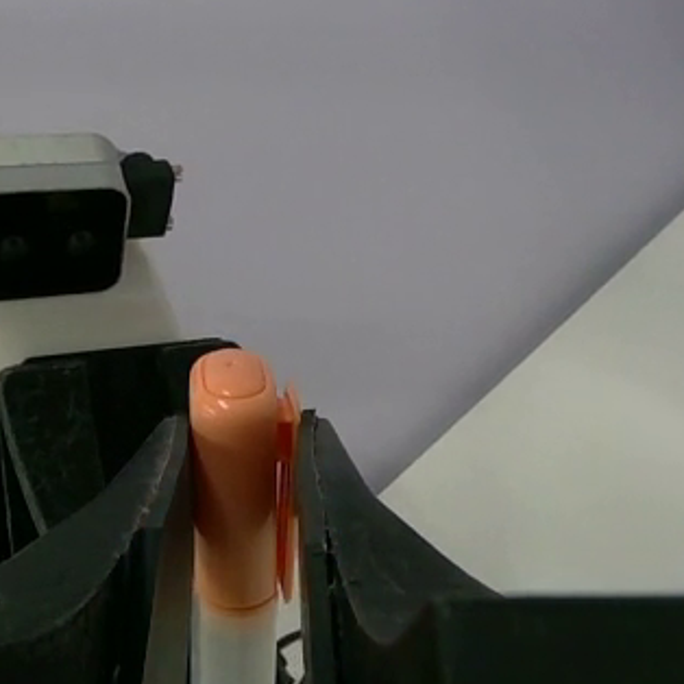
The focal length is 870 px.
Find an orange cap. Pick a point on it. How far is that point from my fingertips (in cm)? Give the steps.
Where the fingertips would meet: at (250, 438), depth ≈ 14.9 cm
Orange cap: at (240, 438), depth ≈ 12.7 cm
Forward = object depth - fingertip depth = 12.7 - 14.9 = -2.2 cm
Right of the fingertips ≈ -0.1 cm
Down from the fingertips ≈ -0.3 cm
Straight-line distance = √(forward² + right² + down²) = √((-2.2)² + (-0.1)² + (-0.3)²) = 2.2 cm
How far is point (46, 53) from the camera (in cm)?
66.6
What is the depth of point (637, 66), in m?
0.737
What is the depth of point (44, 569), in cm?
8.1
